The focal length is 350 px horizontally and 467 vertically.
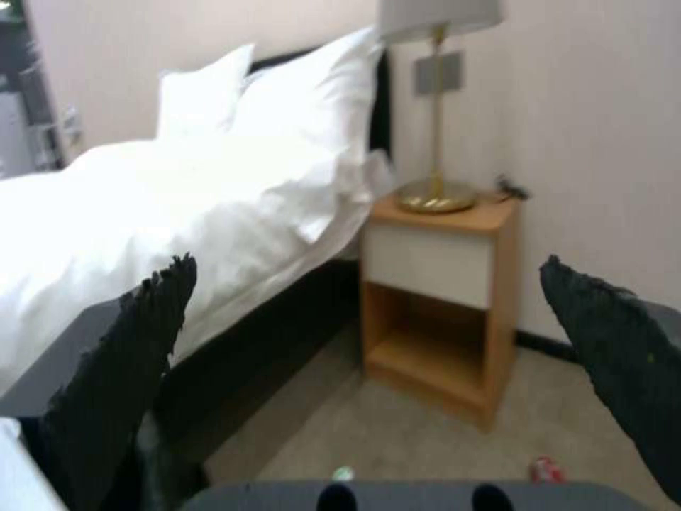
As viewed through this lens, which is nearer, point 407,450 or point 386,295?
point 407,450

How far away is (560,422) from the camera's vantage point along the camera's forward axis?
940mm

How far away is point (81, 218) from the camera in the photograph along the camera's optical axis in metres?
0.680

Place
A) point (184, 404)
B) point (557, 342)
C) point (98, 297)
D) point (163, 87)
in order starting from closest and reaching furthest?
point (98, 297), point (184, 404), point (557, 342), point (163, 87)

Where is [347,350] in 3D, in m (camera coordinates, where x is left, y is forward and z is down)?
(-0.022, 1.304, 0.266)

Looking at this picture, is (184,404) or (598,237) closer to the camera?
(184,404)

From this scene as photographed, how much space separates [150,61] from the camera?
7.004 ft

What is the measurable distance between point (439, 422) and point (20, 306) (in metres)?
0.932

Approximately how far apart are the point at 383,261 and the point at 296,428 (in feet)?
1.460

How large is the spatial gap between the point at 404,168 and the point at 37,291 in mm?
1126

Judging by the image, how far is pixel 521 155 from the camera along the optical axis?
3.548ft

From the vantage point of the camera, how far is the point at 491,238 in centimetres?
81.0

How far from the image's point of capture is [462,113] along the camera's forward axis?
1.163 metres

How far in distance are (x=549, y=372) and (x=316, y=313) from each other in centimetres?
77.0

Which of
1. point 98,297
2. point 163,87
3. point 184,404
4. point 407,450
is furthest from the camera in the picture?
point 163,87

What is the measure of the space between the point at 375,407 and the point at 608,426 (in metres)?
0.623

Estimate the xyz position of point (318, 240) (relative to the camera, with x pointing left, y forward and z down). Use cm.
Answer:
(6.0, 89.5, -3.0)

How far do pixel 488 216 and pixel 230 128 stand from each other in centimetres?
112.3

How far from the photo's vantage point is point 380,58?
1.261 meters

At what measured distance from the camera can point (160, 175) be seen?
1.045 metres

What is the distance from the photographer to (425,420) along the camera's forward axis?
990 mm

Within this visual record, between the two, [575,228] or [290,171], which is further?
[575,228]

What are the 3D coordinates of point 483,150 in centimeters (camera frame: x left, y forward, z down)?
(-47.2, 114.7, -26.2)
